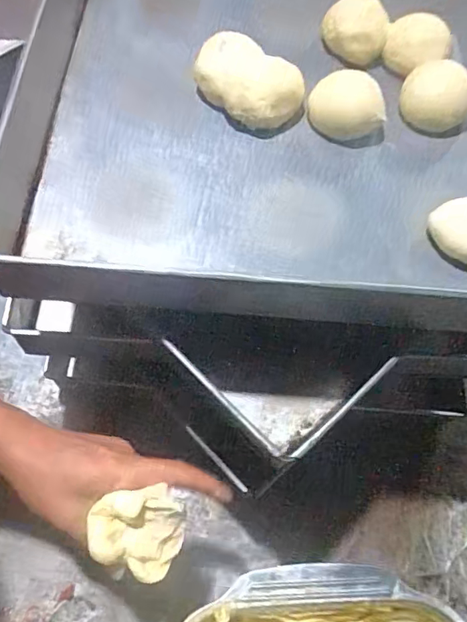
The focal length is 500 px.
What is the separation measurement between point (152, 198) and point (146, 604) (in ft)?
1.288

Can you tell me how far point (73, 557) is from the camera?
49.8 centimetres

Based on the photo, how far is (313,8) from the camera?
662 mm

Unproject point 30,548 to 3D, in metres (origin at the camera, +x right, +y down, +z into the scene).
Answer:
(-0.209, 0.244, 0.498)

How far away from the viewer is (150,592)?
490mm

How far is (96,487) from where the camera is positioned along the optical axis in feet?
1.189

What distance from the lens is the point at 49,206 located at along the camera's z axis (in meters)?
0.393

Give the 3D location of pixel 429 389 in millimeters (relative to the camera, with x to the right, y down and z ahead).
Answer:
(194, 78, 504)

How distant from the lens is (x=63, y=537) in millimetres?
507

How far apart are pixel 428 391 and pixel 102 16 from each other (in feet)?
1.566

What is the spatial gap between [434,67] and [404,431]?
0.348 metres

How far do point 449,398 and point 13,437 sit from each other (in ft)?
1.347

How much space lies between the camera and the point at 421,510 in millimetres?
523

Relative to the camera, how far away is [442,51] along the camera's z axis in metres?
0.464

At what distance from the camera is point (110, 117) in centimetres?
44.7

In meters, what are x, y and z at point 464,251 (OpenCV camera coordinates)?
(0.173, -0.044, 0.388)

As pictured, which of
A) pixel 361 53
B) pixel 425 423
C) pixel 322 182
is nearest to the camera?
pixel 322 182

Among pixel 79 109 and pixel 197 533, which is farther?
pixel 197 533

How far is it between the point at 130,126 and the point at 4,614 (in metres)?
0.480

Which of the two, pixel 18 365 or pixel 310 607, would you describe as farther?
pixel 18 365

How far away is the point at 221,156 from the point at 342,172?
103 mm

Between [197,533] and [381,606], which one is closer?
[381,606]

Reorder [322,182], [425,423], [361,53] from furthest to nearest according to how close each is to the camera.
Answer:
[425,423] → [361,53] → [322,182]
